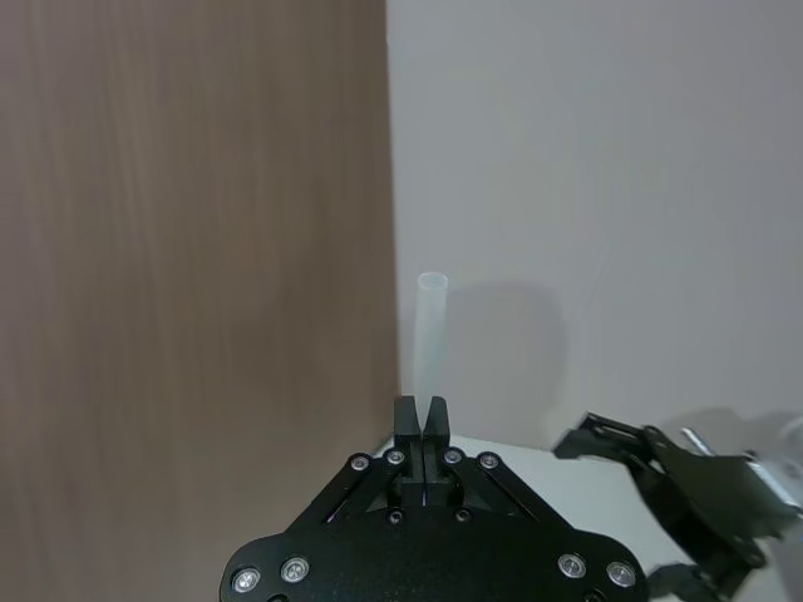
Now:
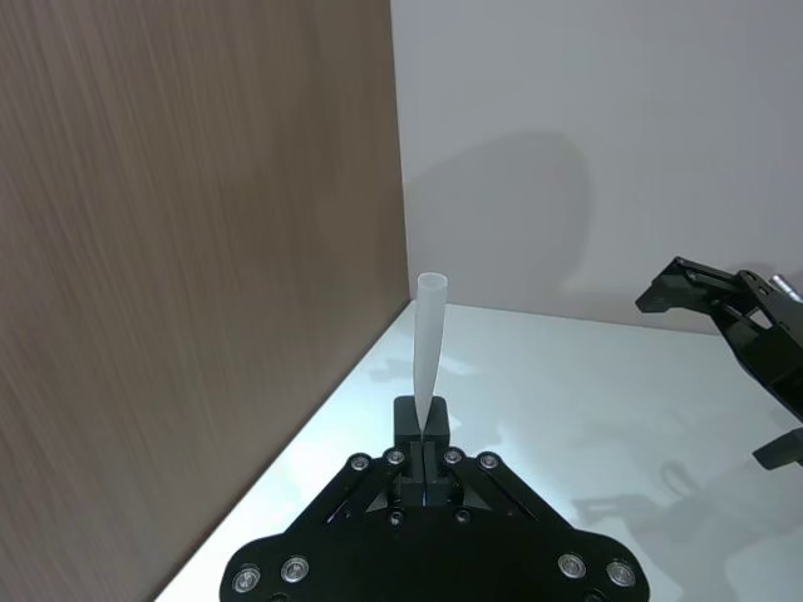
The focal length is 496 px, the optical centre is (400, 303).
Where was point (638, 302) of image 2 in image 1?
[556, 450]
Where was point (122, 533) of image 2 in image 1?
out of view
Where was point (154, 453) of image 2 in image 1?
[145, 566]
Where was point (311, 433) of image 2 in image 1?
hidden
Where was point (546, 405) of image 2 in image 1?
hidden
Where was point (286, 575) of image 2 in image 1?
on the gripper
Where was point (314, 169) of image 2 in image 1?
[316, 312]
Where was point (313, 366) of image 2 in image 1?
[302, 490]
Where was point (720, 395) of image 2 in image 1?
hidden
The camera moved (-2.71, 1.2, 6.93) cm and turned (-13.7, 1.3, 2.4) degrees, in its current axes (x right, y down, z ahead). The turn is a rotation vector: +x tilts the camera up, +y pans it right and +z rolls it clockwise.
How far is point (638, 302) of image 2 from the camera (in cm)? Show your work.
In image 1: (556, 450)
Lens distortion: small
Without the rotation = (556, 450) rotated by (13.7, -1.3, -2.4) degrees = (541, 321)
Parallax in x = 541 - 638 = -97 px
Pixels from centre = 541 - 400 = 141 px
Depth = (focal length * move right - pixels from centre * move ahead) / parallax = (496 * (-2.71) - 141 * 6.93) / (-97) = (-1344.16 - 977.13) / (-97) = -2321.29 / (-97) = 23.9 cm
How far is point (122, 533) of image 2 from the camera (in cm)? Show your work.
In image 1: out of view, so can't triangulate
Depth: about 34.1 cm
